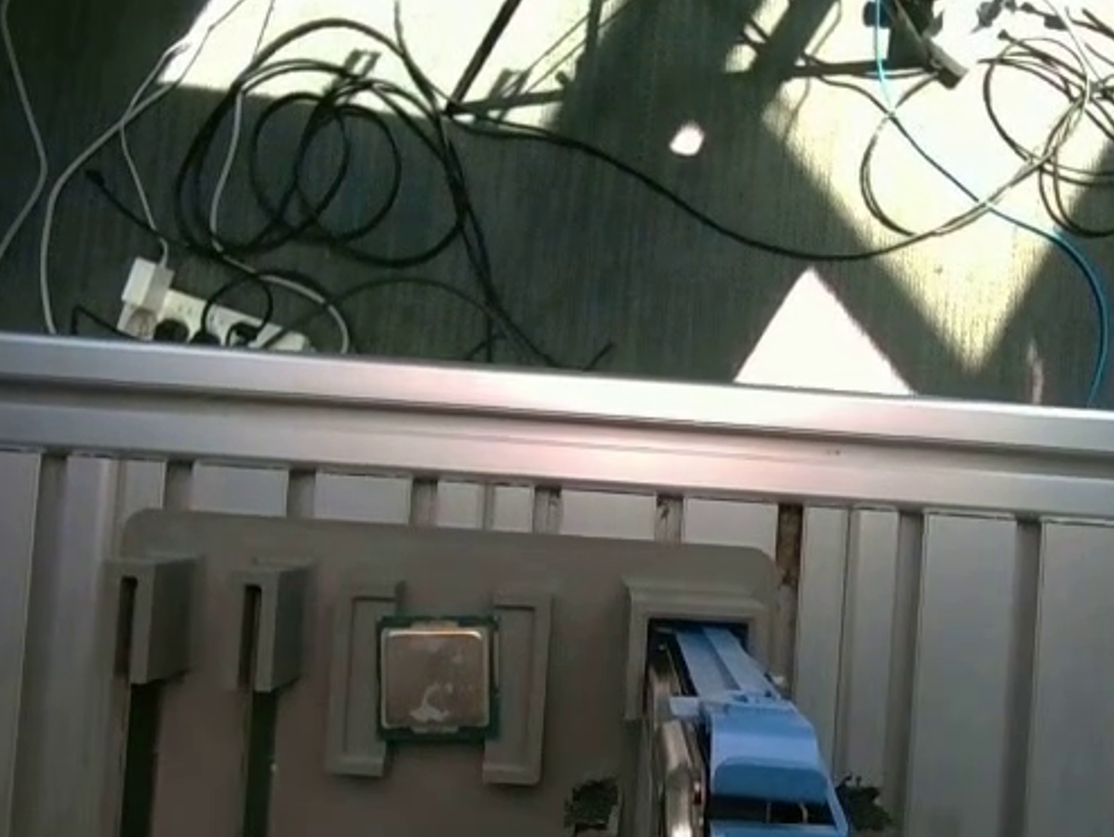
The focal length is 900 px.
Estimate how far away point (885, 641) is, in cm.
29.2
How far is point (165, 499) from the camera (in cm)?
28.8
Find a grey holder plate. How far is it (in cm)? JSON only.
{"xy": [228, 826], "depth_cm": 27.4}
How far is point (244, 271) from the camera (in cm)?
112.3
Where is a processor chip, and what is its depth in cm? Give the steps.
Location: (434, 673)
Opposite edges: (436, 621), (436, 734)
Size in pixels = 734 - 621 = 113 px
Real size ~ 3.4 cm
Depth = focal length * real size / size in pixels = 900 * 3.4 / 113 = 27.1 cm
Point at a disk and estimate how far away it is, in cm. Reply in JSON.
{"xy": [677, 835], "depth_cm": 13.2}
